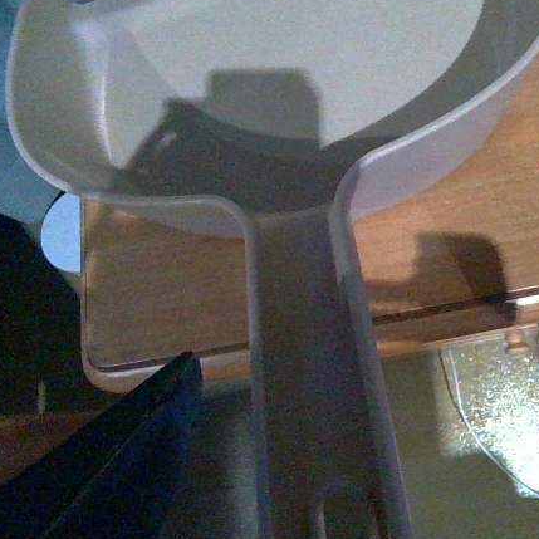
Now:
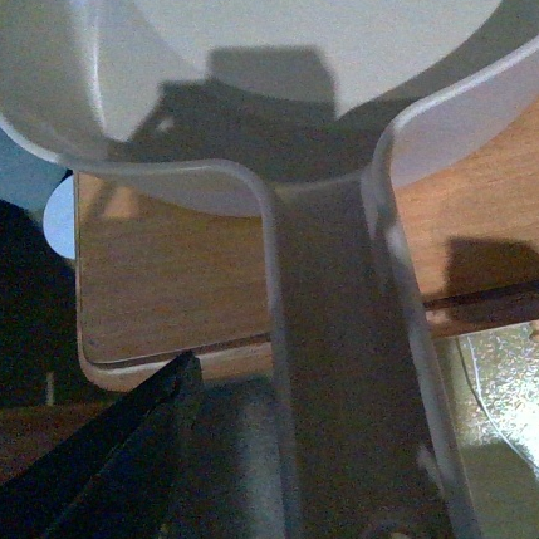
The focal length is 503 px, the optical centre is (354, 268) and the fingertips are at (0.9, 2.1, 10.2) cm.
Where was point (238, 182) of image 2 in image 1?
[225, 213]
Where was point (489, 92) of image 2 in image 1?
[440, 139]
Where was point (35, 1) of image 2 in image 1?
[54, 44]
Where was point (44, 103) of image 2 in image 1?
[59, 138]
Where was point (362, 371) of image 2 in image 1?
[319, 372]
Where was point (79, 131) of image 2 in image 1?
[88, 161]
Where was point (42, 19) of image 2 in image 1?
[59, 60]
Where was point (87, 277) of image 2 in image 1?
[91, 289]
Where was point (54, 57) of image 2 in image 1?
[68, 96]
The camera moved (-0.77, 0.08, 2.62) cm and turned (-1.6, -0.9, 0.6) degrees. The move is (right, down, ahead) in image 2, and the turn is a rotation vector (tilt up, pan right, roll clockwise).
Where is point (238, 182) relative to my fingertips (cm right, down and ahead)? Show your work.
Same point in image 1: (225, 213)
Lens distortion: small
With the camera's turn undone = (225, 213) rotated by (1.6, 0.9, -0.6) degrees = (232, 200)
Parallax in y = 200 - 182 = 18 px
Pixels from centre = 200 - 268 = -68 px
Depth = (focal length × move down - pixels from centre × move ahead) / parallax = (503 × 0.08 - (-68) × 2.62) / 18 = (40.24 - (-178.16)) / 18 = 218.4 / 18 = 12.1 cm
Right of the camera = (x - centre x) × depth / focal length = (238 - 354) × 12.1 / 503 = -2.8 cm
Down from the camera = (y - centre y) × depth / focal length = (182 - 268) × 12.1 / 503 = -2.1 cm
Offset = (right, down, depth) - fingertips = (-2.8, -2.1, 12.1) - (0.9, 2.1, 10.2) = (-3.7, -4.2, 1.9) cm
Would closing now pinch that exact spot? no
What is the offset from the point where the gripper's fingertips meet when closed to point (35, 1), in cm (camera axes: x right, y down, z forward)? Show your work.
Same point in image 1: (54, 44)
Lens distortion: small
With the camera's turn undone = (54, 44) rotated by (1.6, 0.9, -0.6) degrees = (58, 32)
Parallax in y = 32 - 1 = 31 px
Pixels from centre = 32 - 268 = -236 px
Depth = (focal length × move down - pixels from centre × move ahead) / parallax = (503 × 0.08 - (-236) × 2.62) / 31 = (40.24 - (-618.32)) / 31 = 658.56 / 31 = 21.2 cm
Right of the camera ≈ -13.6 cm
Down from the camera ≈ -11.4 cm
Offset = (right, down, depth) - fingertips = (-13.6, -11.4, 21.2) - (0.9, 2.1, 10.2) = (-14.5, -13.5, 11.0) cm
Would closing now pinch that exact spot? no
